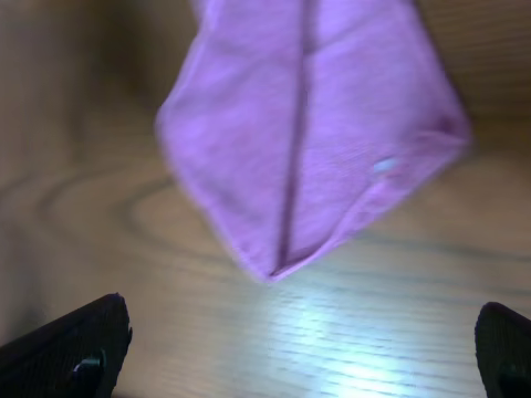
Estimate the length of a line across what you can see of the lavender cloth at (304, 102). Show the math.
Real span: about 20.1 cm
Edge pixels: (175, 174), (425, 35)
Span in pixels = sqrt((425 - 175)^2 + (174 - 35)^2) = 286 px
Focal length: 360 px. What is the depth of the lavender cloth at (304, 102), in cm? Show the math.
Depth = focal length * real span / span in pixels = 360 * 20.1 / 286 = 25.3 cm
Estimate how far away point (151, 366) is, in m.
0.29
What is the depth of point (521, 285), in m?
0.20
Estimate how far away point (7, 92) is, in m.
0.38
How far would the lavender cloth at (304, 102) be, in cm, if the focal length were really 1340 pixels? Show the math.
Depth = focal length * real span / span in pixels = 1340 * 20.1 / 286 = 94.2 cm
